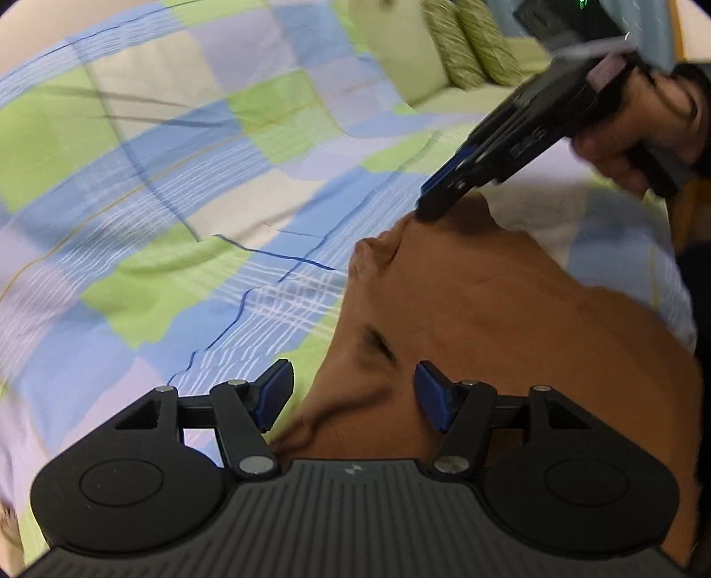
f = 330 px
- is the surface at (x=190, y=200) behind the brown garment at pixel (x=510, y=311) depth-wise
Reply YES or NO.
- YES
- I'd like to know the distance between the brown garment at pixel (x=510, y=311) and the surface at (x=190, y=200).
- 373 mm
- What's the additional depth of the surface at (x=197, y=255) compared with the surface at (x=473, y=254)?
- 129 mm
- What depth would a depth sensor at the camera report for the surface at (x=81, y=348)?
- 265 mm
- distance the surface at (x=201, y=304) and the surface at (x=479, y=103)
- 784 mm
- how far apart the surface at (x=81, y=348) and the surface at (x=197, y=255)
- 174 mm
